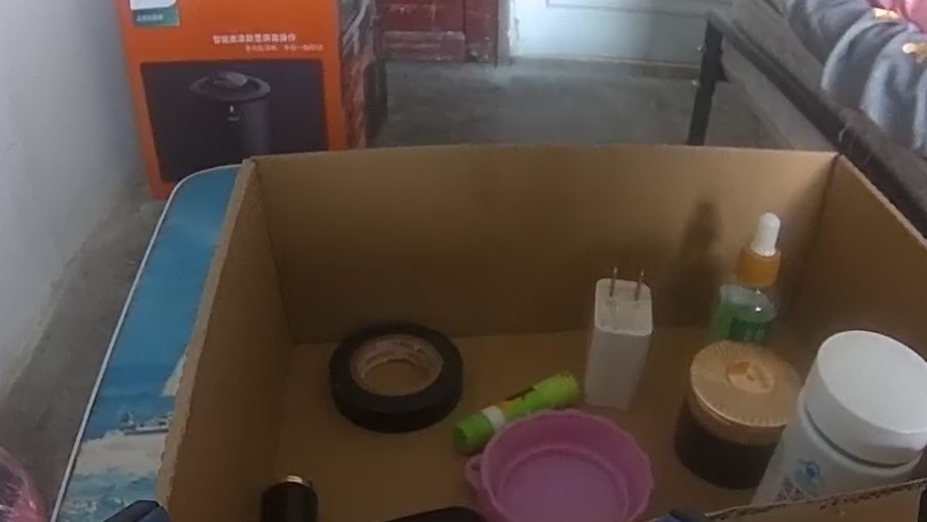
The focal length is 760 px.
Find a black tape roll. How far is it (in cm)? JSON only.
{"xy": [398, 350], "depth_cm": 37.5}
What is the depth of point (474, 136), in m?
1.650
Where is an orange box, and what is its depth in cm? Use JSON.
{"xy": [248, 60], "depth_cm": 124.0}
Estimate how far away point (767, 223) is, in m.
0.315
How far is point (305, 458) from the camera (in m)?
0.340
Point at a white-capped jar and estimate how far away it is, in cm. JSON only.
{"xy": [872, 405], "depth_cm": 21.0}
